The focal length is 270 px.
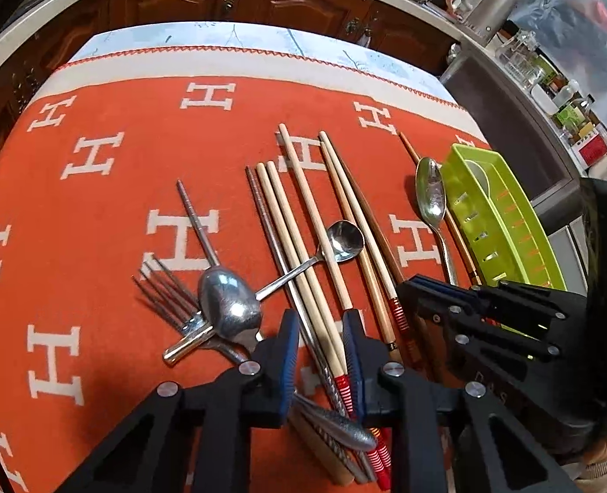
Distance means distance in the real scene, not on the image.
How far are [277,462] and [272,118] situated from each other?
0.248 meters

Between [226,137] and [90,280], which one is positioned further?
[226,137]

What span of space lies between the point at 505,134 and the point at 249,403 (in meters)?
0.869

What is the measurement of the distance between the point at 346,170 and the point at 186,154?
124 mm

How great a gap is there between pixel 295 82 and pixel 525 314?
29.1 cm

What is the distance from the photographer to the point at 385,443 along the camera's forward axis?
0.127 m

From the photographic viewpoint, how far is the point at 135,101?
181 millimetres

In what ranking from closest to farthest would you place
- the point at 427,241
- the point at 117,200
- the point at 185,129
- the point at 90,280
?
the point at 90,280 < the point at 117,200 < the point at 185,129 < the point at 427,241

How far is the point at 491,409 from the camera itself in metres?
0.050

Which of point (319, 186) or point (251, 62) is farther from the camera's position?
point (251, 62)

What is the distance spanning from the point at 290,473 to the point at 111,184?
0.691ft

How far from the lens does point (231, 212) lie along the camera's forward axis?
0.165m

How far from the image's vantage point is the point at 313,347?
0.142 meters

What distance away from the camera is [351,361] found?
8.5cm

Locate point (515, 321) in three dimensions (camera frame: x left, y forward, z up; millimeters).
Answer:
(-130, 123, -46)

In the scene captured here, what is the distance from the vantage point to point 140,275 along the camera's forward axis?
132 millimetres

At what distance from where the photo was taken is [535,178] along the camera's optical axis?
507mm

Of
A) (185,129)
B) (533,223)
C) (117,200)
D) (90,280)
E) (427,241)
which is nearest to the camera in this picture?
(90,280)

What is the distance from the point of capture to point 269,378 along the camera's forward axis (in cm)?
7.9

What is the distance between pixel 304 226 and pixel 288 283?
4.3 cm

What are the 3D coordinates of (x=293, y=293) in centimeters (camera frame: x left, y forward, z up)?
(0.6, 15.2, -2.7)

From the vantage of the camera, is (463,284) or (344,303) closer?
(344,303)

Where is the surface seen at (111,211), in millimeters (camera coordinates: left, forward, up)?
(124, 140, 23)
